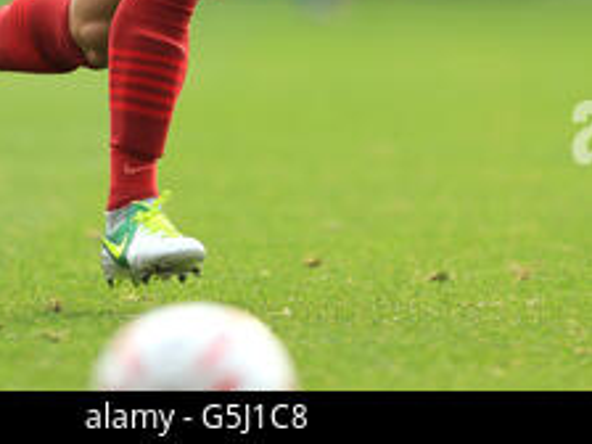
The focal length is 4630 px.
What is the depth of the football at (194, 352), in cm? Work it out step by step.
Edges: (93, 366), (295, 367)
Actual size ≈ 28.8 cm
Apparent size = sqrt((295 - 93)^2 + (367 - 366)^2) = 202 px
Distance = focal length * actual size / apparent size = 4630 * 28.8 / 202 = 660.1 cm
